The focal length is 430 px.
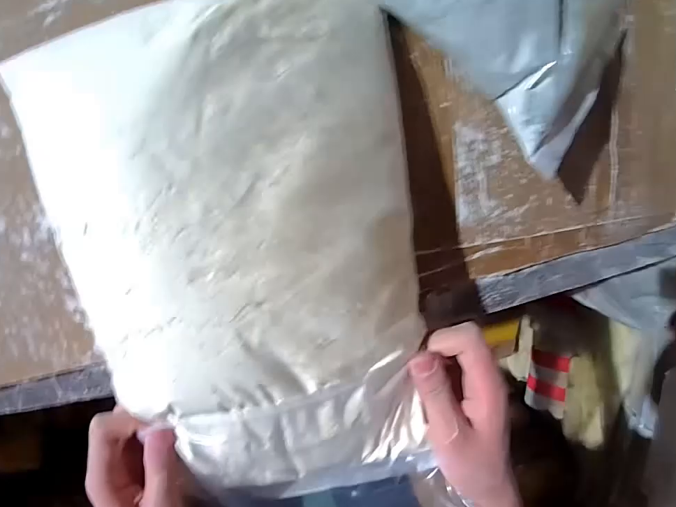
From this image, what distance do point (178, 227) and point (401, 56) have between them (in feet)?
0.567

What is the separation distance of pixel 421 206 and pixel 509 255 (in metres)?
0.089

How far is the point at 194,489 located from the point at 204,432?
61 millimetres

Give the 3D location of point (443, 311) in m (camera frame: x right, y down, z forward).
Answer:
(0.081, 0.043, 0.321)

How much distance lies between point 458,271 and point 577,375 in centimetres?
73.6

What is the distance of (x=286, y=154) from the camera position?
197 mm

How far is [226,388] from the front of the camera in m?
0.197

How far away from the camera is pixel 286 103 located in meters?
0.194

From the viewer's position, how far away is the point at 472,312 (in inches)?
12.93

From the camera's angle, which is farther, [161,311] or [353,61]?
[353,61]

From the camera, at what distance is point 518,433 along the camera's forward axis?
1.018 metres

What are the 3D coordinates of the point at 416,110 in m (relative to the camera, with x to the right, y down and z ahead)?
(0.051, -0.093, 0.264)

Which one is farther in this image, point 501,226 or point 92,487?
point 501,226

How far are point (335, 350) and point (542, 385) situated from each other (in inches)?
37.21

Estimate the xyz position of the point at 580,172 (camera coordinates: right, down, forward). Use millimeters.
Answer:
(200, -72, 312)

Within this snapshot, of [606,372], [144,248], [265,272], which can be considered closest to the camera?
[144,248]

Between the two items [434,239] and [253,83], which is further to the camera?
[434,239]

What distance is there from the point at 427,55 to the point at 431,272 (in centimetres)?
15.0

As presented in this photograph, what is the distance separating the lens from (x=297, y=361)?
0.207 metres

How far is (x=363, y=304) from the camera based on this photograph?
22.1 centimetres

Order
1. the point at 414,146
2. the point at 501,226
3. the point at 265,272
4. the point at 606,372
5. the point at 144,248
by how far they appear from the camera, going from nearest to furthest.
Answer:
the point at 144,248 < the point at 265,272 < the point at 414,146 < the point at 501,226 < the point at 606,372

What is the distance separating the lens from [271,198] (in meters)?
0.194

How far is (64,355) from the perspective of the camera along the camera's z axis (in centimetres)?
24.7
